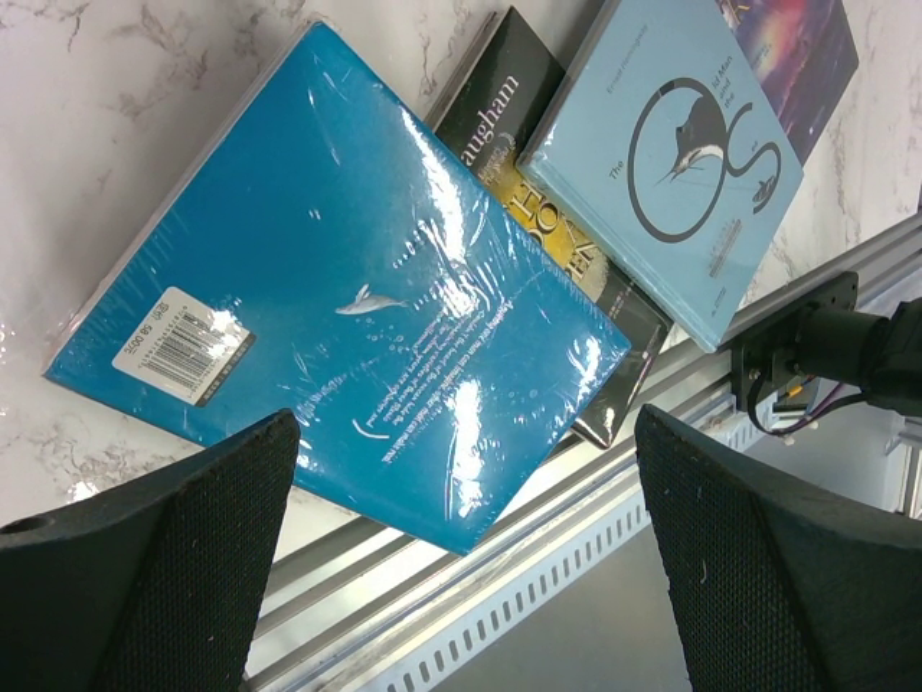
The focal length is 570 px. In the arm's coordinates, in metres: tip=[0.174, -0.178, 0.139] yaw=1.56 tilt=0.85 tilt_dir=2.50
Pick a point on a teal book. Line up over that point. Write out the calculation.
Teal book: at (346, 330)
Going straight down, the gripper lands at: (331, 351)
Offset right in the picture ≈ 0.006 m
Offset up in the picture ≈ 0.008 m
Picture right, in the arm's axes = (cos(yaw), sin(yaw)) = (cos(1.56), sin(1.56)) = (0.011, 1.000)
Picture up, in the arm's axes = (-sin(yaw), cos(yaw)) = (-1.000, 0.011)
Move = offset right · picture right + offset up · picture up = 0.006 · (0.011, 1.000) + 0.008 · (-1.000, 0.011) = (-0.008, 0.006) m
Goal = tip + move = (0.174, -0.178) + (-0.008, 0.006) = (0.166, -0.172) m
Length of the move = √((-0.008)² + 0.006²) = 0.010 m
Lined up to begin with (within 0.02 m)? 0.010 < 0.02, so yes
